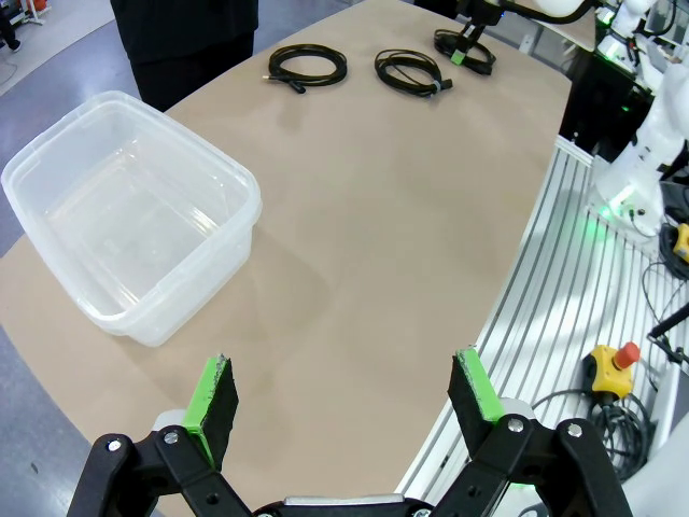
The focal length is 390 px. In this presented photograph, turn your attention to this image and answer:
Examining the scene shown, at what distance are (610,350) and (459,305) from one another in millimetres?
339

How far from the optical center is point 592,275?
693 millimetres

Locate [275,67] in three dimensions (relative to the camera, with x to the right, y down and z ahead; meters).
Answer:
(-0.127, -0.365, 0.652)

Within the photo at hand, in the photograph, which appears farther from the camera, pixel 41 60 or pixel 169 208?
pixel 41 60

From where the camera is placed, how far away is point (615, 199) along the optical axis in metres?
0.766

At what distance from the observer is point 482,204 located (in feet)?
1.809

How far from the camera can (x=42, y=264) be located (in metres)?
0.422

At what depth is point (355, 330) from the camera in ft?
1.410

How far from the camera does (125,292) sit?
41.2cm

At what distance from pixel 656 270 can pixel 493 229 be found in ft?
1.903

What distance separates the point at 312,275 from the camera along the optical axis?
0.458m

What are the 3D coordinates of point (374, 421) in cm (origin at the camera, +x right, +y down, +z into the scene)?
(3.1, 16.2, 37.9)

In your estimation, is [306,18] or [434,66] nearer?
[434,66]

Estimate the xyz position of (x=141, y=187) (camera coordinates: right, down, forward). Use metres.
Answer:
(-0.284, -0.107, 0.491)

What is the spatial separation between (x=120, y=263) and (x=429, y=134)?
1.667 feet

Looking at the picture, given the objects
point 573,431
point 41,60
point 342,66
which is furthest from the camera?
point 41,60

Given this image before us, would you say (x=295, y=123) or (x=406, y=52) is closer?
(x=295, y=123)

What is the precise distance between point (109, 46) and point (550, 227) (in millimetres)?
3024

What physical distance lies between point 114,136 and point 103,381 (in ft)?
1.137

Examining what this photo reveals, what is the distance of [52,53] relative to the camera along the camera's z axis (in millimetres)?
2094

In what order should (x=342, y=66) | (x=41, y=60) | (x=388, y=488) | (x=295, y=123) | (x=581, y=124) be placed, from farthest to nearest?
1. (x=41, y=60)
2. (x=581, y=124)
3. (x=342, y=66)
4. (x=295, y=123)
5. (x=388, y=488)

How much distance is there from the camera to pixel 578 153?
0.899 metres

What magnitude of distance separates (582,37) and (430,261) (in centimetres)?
155.2
